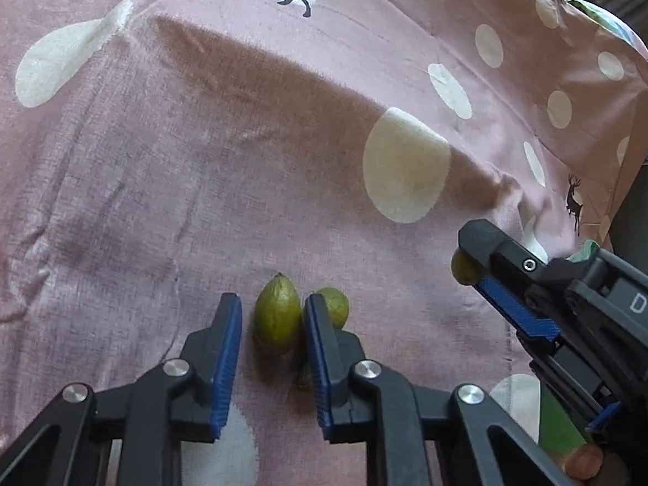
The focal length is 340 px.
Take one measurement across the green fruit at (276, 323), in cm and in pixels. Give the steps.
True span ≈ 3.1 cm
Edge pixels: (276, 355), (278, 274)
Span in the image = √((278 − 276)² + (355 − 274)²) = 81 px
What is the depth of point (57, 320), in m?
0.076
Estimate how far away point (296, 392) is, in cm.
12.5
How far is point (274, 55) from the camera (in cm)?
14.5
